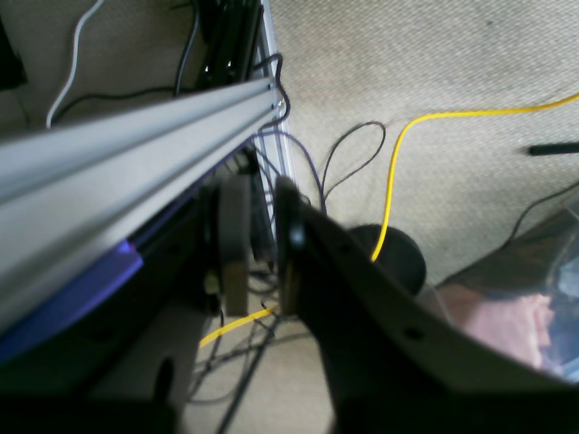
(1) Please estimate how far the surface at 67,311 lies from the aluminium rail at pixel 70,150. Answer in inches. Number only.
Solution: 3.1
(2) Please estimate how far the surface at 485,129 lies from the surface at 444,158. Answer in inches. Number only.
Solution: 3.1
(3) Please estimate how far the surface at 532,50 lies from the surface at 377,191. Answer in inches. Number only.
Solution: 13.1
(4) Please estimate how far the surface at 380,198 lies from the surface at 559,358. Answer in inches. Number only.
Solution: 14.8
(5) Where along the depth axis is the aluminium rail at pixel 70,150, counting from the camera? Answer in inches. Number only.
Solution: 6.0
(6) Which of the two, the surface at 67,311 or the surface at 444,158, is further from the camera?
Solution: surface at 444,158
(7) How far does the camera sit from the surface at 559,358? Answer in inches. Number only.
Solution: 20.7
